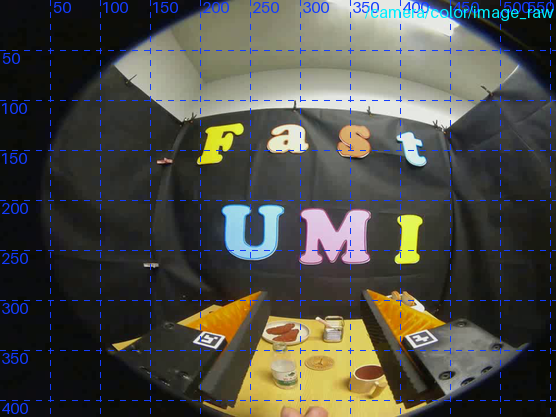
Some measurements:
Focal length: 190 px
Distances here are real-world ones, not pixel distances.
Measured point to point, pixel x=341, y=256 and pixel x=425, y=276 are fifty-two centimetres apart.
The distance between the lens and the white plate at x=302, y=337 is fifty-six centimetres.
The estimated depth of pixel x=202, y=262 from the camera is ninety-two centimetres.
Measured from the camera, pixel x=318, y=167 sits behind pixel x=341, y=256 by fourteen centimetres.
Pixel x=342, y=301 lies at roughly seventy-seven centimetres from the camera.
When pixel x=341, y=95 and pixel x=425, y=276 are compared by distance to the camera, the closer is pixel x=425, y=276.
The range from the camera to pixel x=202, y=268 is ninety-two centimetres.
